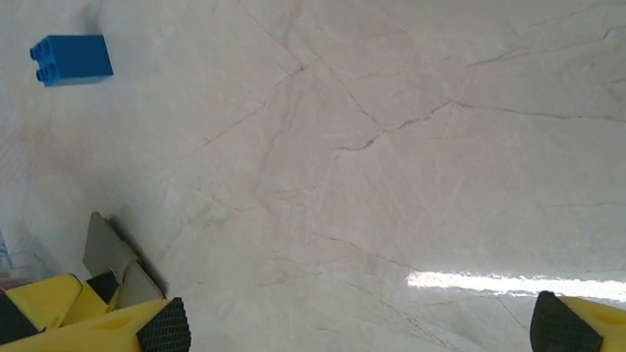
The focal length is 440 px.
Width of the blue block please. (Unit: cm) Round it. Just about 3 centimetres.
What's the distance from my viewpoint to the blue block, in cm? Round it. 32 centimetres or so.
